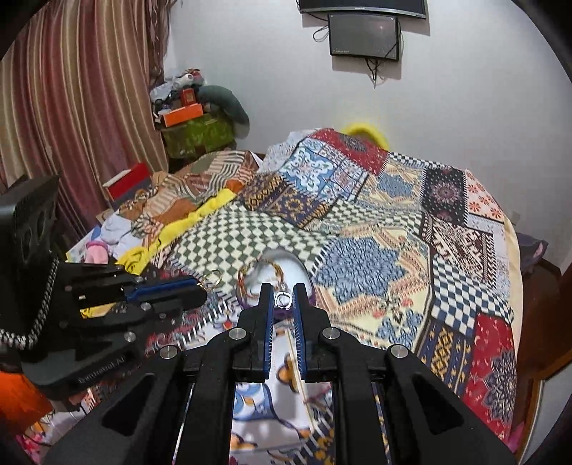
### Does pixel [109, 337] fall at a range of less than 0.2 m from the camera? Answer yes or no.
yes

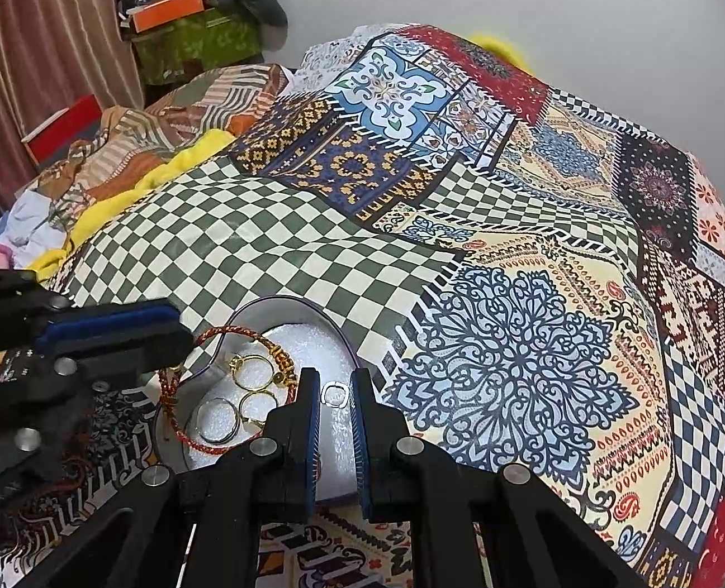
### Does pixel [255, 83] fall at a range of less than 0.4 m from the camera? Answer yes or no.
no

